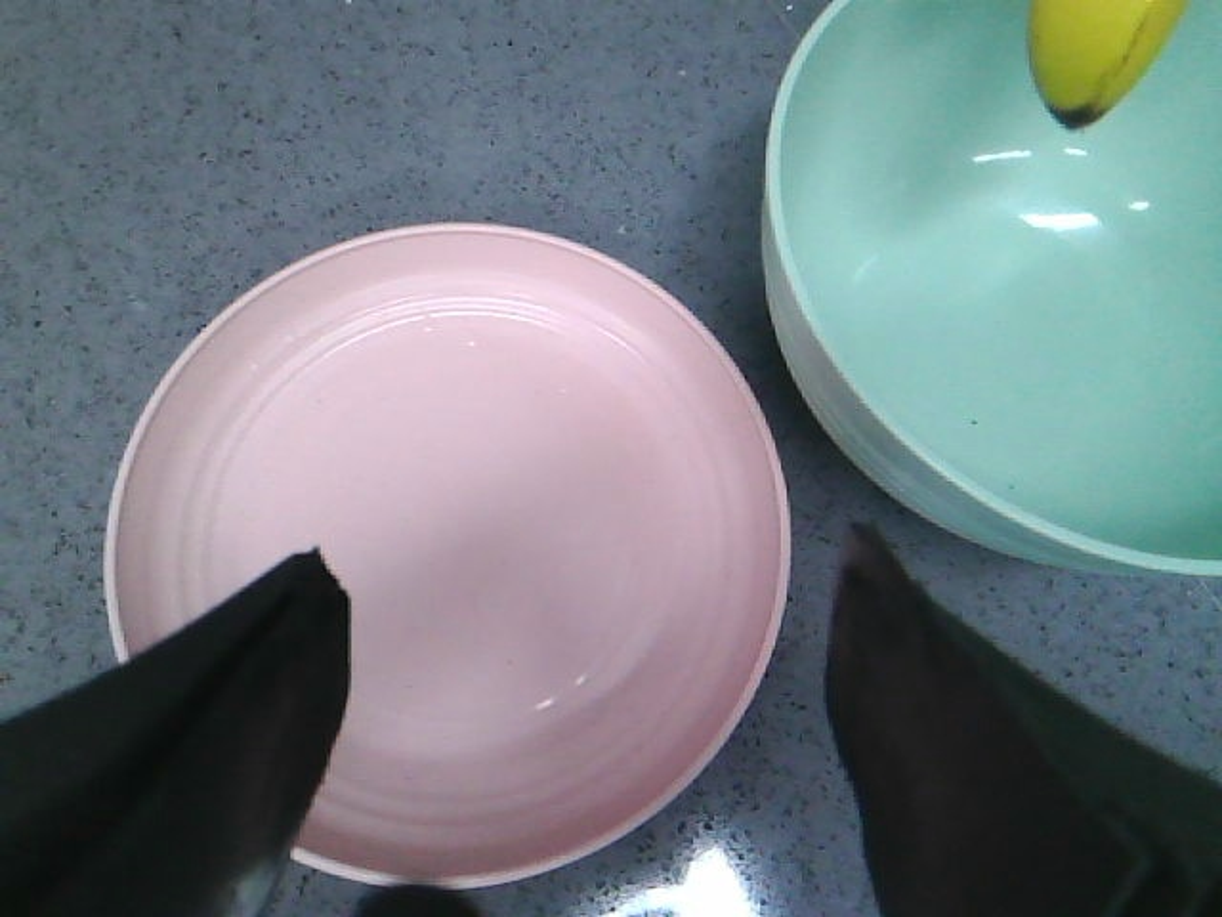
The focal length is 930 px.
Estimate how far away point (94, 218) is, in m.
0.333
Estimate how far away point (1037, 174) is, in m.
0.346
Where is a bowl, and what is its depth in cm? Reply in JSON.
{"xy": [995, 277], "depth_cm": 34.4}
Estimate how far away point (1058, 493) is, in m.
0.306
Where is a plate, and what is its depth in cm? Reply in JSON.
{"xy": [516, 447], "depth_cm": 31.1}
